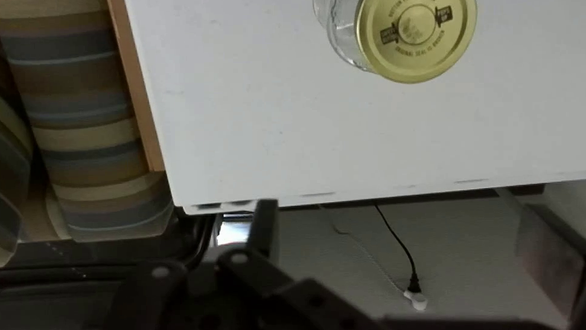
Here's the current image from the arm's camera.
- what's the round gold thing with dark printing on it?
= a jar lid
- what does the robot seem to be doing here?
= It may be approaching a jar on a white tabletop, but the exact task isn't clear.
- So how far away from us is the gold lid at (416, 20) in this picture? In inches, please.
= 9.4
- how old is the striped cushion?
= can't tell from the photo
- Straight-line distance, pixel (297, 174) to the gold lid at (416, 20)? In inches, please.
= 10.6
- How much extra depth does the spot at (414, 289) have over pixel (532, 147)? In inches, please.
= 16.6
